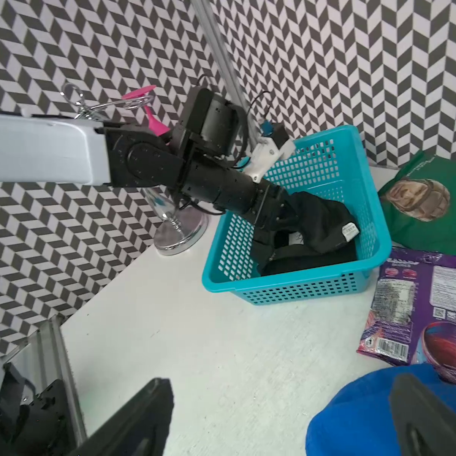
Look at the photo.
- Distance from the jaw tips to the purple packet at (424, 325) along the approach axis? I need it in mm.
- 167 mm from the fingertips.
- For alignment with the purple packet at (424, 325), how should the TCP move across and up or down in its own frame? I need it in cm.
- Move the gripper 19.3 cm to the right and 13.6 cm down.
